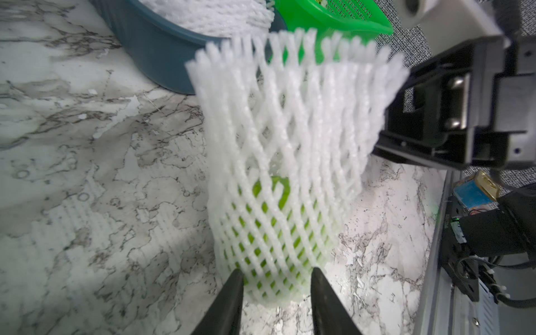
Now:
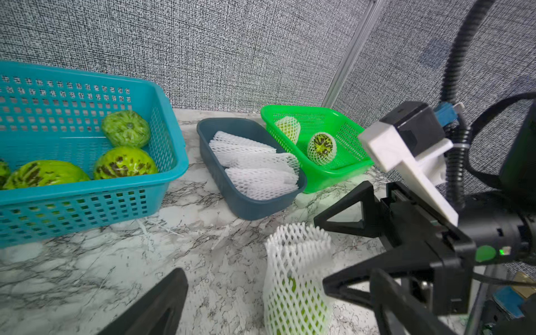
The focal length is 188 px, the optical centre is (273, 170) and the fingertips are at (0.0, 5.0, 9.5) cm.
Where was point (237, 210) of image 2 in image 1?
[155, 71]
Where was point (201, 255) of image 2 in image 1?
[64, 148]
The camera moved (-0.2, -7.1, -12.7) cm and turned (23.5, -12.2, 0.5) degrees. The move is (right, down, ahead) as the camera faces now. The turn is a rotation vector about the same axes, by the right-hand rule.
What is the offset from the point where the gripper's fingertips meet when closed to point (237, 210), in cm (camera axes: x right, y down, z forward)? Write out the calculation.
In image 1: (155, 71)
Lens distortion: small, but non-square pixels can throw off triangulation
Estimated depth ~ 31.2 cm
Right of the camera ~ -6.0 cm
Down from the camera ~ 6.3 cm
From the fingertips = (right, down, depth) - fingertips = (-6.0, 6.3, 31.2) - (0.0, 5.0, 9.5) = (-6.0, 1.3, 21.7) cm
Would closing now pinch that exact spot? no
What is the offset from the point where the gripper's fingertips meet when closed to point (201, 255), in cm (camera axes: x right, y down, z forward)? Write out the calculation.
In image 1: (64, 148)
Lens distortion: small
With the camera's turn undone = (64, 148) rotated by (-23.5, 12.2, -0.5) degrees = (132, 225)
Disparity in x = 132 - 201 = -69 px
Pixels from centre = 132 - 273 = -141 px
Depth = (focal length * move right - pixels from centre * move ahead) / disparity = (188 * (-0.2) - (-141) * (-12.7)) / (-69) = (-37.6 - 1790.7) / (-69) = -1828.3 / (-69) = 26.5 cm
Right of the camera ~ -10.3 cm
Down from the camera ~ 11.3 cm
From the fingertips = (right, down, depth) - fingertips = (-10.3, 11.3, 26.5) - (0.0, 5.0, 9.5) = (-10.3, 6.3, 17.0) cm
Would closing now pinch that exact spot? no
